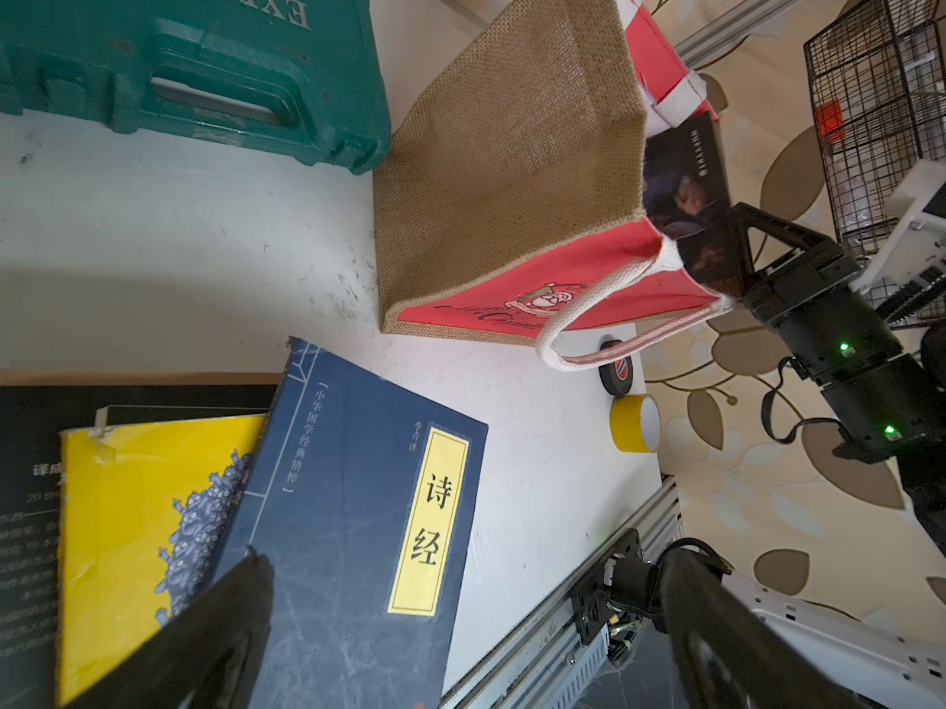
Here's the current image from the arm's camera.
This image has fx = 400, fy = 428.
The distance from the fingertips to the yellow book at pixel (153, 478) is 0.131 metres.
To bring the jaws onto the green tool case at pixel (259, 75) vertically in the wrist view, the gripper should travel 0.126 metres up.
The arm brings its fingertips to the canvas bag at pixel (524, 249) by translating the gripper 0.037 metres right, 0.026 metres up and 0.206 metres forward.
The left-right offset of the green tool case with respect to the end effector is 0.146 metres left.
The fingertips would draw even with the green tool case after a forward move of 0.267 metres.
